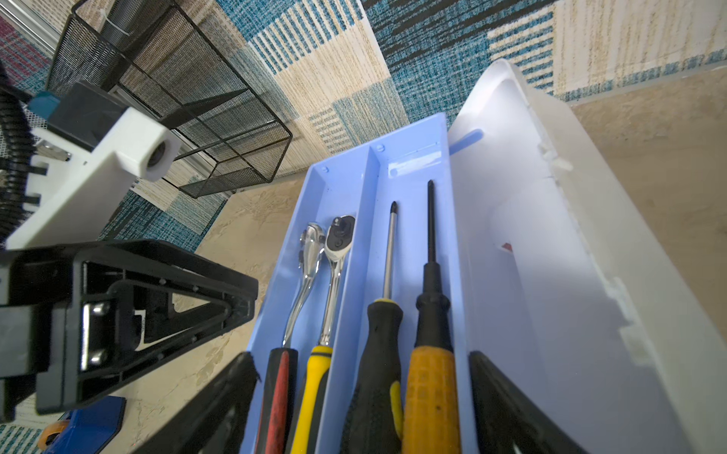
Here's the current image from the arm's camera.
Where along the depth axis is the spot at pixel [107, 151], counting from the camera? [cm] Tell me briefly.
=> In camera coordinates, the spot at pixel [107, 151] has a depth of 13.6 centimetres.
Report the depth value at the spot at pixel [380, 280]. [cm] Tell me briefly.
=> The spot at pixel [380, 280] has a depth from the camera of 16.1 centimetres.
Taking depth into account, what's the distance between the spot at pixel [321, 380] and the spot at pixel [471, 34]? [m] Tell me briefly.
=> From the spot at pixel [321, 380] to the spot at pixel [471, 34] it is 0.412 metres.
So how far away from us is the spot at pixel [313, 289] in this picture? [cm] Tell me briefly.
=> Relative to the camera, the spot at pixel [313, 289] sits at a depth of 17.9 centimetres.
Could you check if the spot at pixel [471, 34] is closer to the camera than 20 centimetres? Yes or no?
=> No
